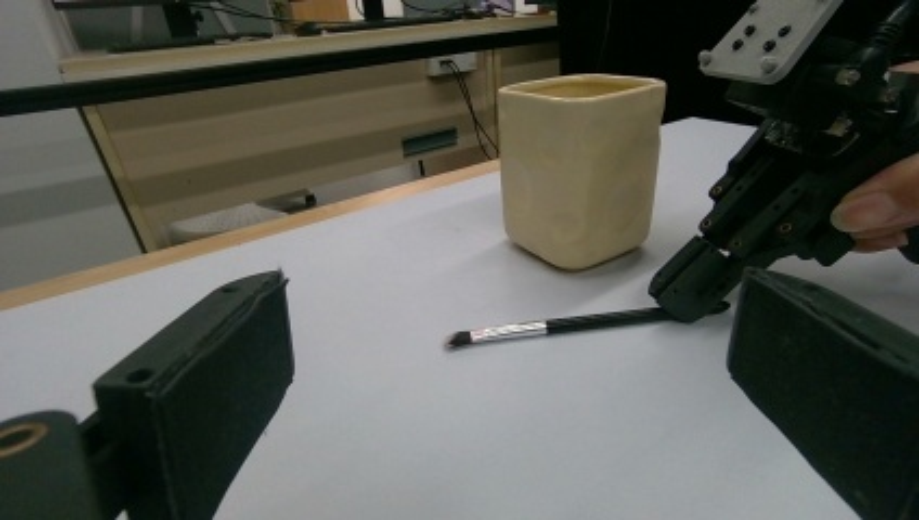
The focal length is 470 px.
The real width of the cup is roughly 0.10 metres.
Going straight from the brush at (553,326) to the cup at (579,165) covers 0.09 metres.
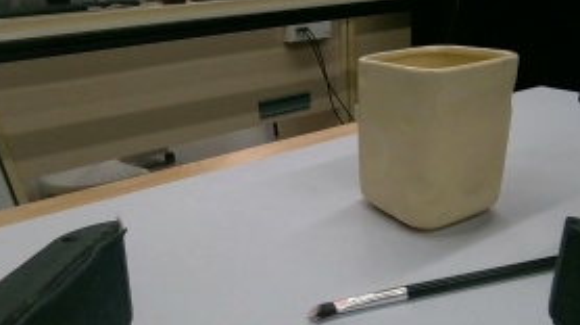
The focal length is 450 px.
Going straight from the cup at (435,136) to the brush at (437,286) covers 0.09 metres.
